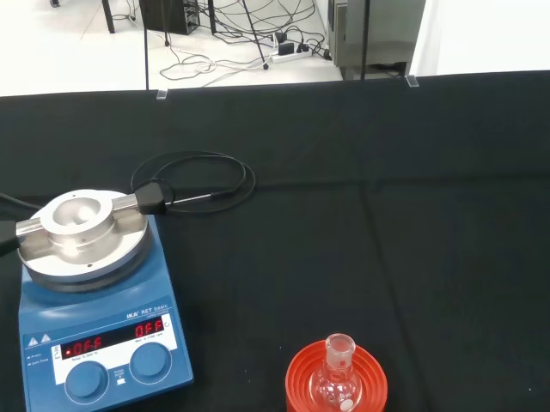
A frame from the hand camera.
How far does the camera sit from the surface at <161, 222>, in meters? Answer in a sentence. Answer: From the viewpoint of this photo, the surface at <161, 222> is 0.741 m away.
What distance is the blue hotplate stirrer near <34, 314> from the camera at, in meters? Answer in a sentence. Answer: Measured from the camera, the blue hotplate stirrer near <34, 314> is 0.543 m away.
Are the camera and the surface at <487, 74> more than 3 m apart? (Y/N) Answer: N
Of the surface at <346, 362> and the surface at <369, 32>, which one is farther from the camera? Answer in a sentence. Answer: Of the surface at <369, 32> and the surface at <346, 362>, the more remote from the camera is the surface at <369, 32>.
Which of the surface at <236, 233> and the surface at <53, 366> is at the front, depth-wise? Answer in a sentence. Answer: Between the surface at <236, 233> and the surface at <53, 366>, the one that comes first in depth is the surface at <53, 366>.
